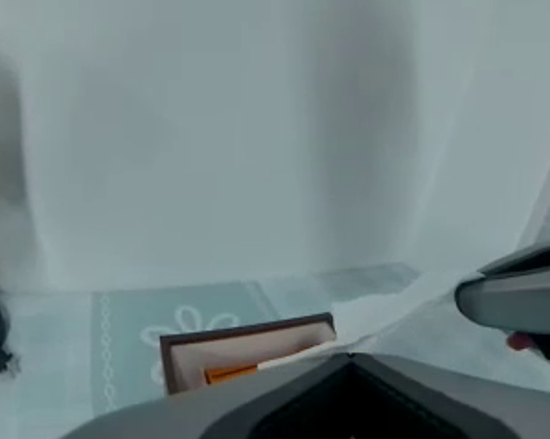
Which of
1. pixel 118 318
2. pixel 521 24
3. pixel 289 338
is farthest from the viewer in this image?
pixel 521 24

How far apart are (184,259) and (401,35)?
0.60 meters

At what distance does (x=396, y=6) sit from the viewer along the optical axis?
0.43 metres

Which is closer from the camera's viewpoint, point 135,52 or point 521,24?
point 135,52

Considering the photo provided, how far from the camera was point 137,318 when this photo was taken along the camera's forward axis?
40.6 cm

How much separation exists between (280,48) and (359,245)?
467 mm

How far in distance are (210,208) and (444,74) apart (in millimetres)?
615

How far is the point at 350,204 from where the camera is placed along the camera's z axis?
59.6 centimetres

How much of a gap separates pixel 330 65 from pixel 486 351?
651 millimetres

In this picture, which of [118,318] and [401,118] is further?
[401,118]

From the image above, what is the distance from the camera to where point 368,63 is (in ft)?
1.54

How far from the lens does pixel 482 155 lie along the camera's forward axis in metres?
0.56

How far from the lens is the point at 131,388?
300mm

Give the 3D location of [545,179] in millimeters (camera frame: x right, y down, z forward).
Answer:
(596, -100, 430)

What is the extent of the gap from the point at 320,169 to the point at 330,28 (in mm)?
256

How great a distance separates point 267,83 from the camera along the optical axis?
421mm

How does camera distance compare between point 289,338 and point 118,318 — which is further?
point 118,318

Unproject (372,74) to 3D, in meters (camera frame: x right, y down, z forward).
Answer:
(0.176, -0.287, 0.482)

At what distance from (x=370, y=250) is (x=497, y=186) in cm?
37.0

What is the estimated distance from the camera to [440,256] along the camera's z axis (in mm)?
669

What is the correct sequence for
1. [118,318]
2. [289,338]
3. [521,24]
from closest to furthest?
[289,338] < [118,318] < [521,24]

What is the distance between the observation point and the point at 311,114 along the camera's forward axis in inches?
18.62

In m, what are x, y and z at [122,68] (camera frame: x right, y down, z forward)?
(-0.207, -0.192, 0.338)
